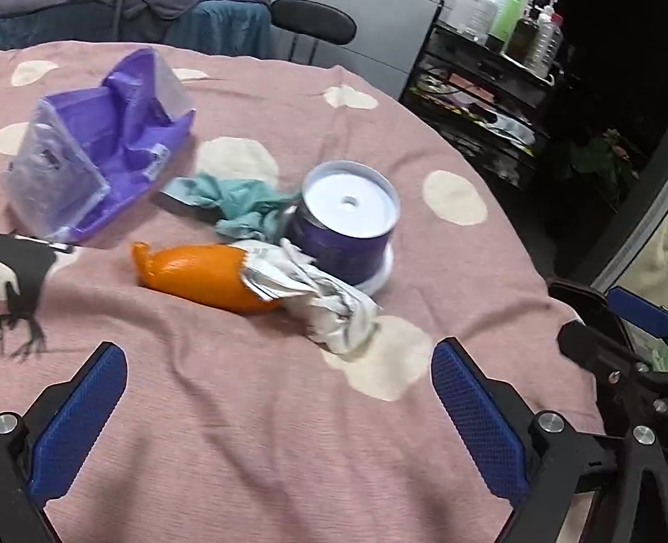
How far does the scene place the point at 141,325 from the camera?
0.149m

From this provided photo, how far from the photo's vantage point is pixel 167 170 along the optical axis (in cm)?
24.4

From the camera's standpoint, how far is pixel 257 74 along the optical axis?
394 mm

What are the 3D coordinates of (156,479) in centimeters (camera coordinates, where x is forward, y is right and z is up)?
(11.2, -6.0, -7.7)

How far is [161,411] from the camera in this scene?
13.2 centimetres

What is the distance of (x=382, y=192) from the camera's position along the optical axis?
253 millimetres

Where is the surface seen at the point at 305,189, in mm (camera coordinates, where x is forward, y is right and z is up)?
(234, -18, 51)

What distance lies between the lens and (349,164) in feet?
0.842

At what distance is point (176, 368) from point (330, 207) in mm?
135

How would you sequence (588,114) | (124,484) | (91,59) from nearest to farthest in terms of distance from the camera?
1. (124,484)
2. (91,59)
3. (588,114)

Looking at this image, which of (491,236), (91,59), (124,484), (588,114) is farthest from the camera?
(588,114)

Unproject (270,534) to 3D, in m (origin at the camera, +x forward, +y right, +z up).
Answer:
(0.109, -0.018, -0.092)

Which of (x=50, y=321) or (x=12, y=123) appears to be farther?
(x=12, y=123)

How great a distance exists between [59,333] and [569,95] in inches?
132.10

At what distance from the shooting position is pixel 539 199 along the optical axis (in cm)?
255.6

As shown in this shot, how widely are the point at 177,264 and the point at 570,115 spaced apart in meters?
3.063

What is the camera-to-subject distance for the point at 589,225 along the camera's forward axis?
1.815 m

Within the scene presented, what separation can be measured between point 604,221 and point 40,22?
254.6 cm

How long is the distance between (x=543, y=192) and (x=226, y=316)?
2.952 metres

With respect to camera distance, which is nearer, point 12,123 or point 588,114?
point 12,123

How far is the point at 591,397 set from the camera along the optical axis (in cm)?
20.4

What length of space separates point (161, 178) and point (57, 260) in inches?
4.43

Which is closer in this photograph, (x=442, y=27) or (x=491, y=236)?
(x=491, y=236)
